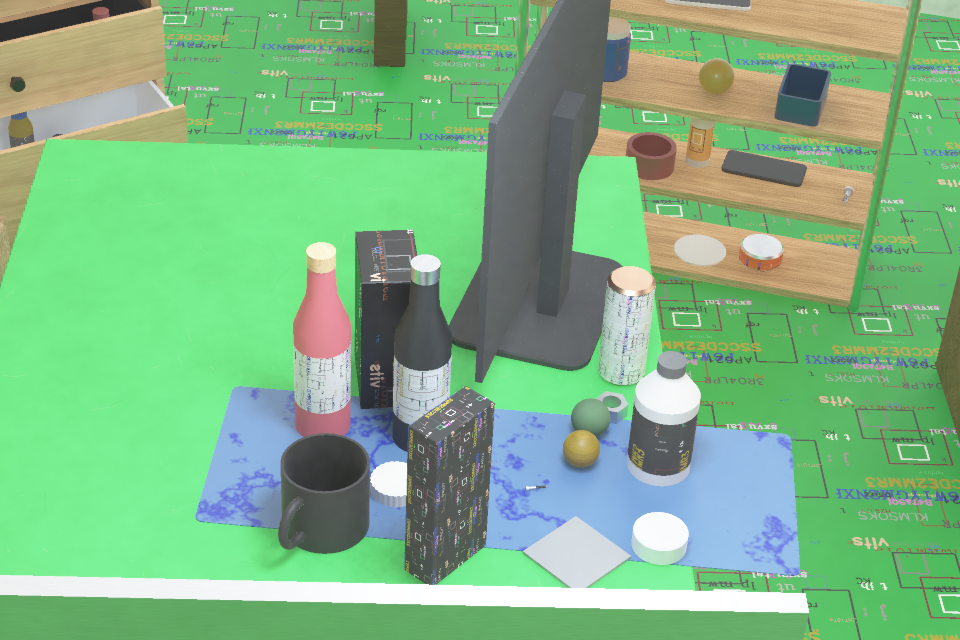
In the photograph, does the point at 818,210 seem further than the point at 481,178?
Yes

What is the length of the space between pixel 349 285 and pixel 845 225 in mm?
1549

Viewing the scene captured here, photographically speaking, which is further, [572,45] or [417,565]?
[572,45]

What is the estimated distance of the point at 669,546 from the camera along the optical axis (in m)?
1.911

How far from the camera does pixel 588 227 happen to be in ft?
7.831

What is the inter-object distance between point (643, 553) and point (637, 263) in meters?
0.514

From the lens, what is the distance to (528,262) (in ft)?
6.952

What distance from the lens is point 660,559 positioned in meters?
1.914

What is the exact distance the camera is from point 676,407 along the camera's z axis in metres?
1.951

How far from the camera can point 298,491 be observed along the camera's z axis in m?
1.869

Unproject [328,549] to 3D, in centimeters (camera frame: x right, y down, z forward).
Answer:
(-15.2, 23.0, 190.8)

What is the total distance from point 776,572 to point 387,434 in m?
0.442

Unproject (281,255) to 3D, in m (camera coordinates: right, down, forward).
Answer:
(-0.241, -0.078, 2.312)

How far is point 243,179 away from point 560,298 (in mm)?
479

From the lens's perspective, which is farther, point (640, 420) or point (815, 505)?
point (815, 505)

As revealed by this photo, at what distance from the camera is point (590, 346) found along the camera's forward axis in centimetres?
218.1

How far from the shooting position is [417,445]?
5.858 ft
